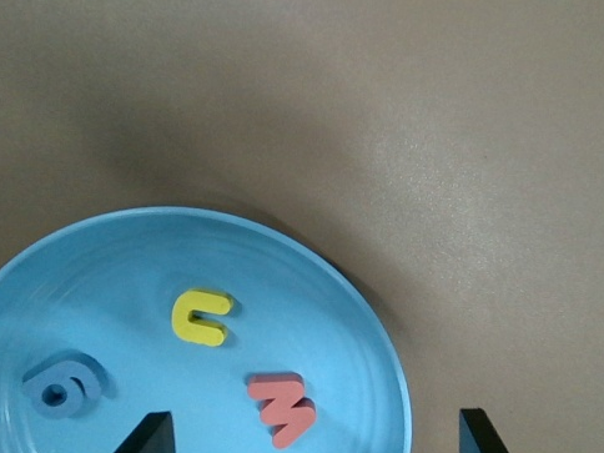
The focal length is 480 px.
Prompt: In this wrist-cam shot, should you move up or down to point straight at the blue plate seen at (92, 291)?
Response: up

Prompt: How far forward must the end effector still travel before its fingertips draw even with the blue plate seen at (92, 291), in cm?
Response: 4.7 centimeters

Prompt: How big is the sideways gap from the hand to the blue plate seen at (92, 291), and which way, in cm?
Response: 9.9 centimeters left

